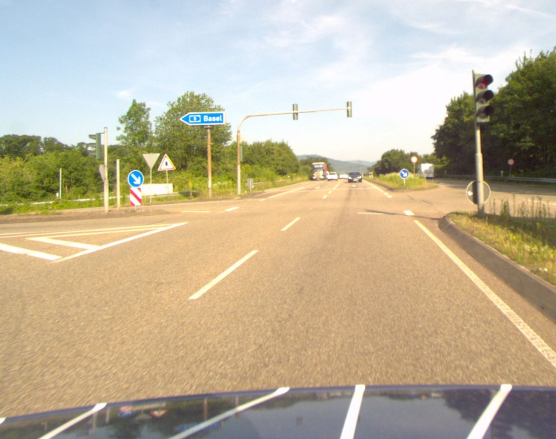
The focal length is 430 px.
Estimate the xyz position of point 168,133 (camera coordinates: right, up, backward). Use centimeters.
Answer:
(-1091, 914, -4726)

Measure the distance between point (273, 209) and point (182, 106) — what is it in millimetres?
32177

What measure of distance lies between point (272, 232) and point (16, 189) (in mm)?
58486

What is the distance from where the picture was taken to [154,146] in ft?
169

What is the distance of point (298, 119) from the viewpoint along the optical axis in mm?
30515

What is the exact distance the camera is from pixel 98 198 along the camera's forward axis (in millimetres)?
35942

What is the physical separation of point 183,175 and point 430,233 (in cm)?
3548

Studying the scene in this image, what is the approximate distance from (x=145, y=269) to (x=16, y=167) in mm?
74582

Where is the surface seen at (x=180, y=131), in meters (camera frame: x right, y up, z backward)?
(-9.52, 9.21, -46.49)

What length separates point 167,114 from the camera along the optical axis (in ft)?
172

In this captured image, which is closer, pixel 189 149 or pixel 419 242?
pixel 419 242

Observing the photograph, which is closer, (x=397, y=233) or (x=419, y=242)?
(x=419, y=242)

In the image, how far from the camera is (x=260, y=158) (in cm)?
7852

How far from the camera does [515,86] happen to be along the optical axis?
1632 inches

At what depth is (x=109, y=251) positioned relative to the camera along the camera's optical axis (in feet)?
36.4

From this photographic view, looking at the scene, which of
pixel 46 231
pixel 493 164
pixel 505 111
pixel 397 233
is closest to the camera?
pixel 397 233

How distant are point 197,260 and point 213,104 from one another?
42918 millimetres

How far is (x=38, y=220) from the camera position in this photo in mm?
19768

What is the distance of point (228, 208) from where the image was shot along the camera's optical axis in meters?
21.9

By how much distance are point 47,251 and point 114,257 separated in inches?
94.3

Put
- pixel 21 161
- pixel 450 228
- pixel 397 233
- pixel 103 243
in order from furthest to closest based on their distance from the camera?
pixel 21 161, pixel 103 243, pixel 397 233, pixel 450 228

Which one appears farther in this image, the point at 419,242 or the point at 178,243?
the point at 178,243

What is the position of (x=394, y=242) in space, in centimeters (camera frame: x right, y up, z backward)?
(261, -49, -929)
